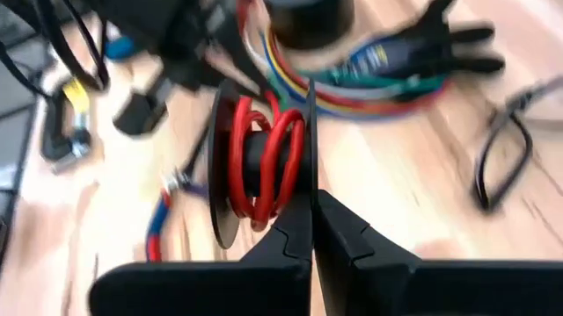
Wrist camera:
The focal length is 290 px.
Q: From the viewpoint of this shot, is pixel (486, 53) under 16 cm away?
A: No
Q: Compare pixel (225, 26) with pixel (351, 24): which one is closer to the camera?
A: Pixel (225, 26) is the nearer one.
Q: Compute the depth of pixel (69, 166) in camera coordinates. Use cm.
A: Depth: 39.3 cm.
